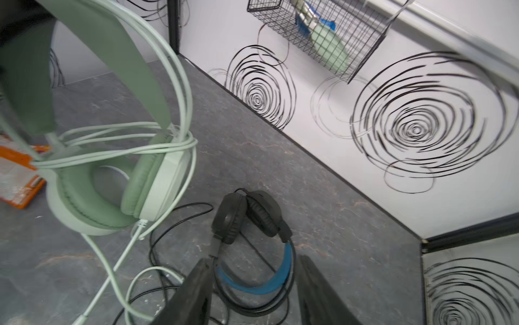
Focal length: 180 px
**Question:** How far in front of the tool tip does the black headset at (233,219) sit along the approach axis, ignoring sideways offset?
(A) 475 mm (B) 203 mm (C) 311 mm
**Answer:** B

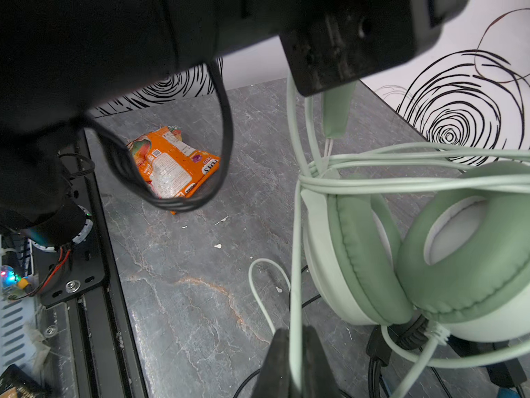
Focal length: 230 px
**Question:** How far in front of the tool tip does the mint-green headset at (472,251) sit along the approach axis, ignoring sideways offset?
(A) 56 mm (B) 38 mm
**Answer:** B

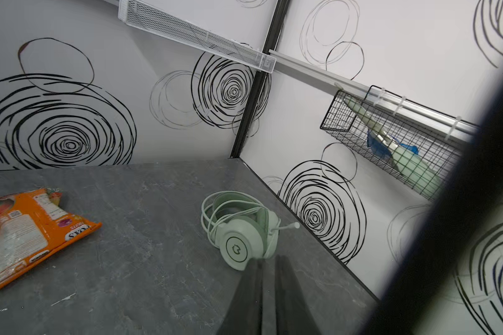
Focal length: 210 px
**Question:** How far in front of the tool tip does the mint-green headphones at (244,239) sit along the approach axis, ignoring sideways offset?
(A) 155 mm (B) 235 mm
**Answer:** B

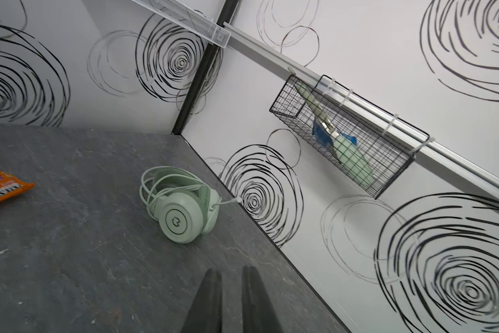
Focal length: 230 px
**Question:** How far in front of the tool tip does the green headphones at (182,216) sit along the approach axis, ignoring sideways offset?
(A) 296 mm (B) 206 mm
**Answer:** A

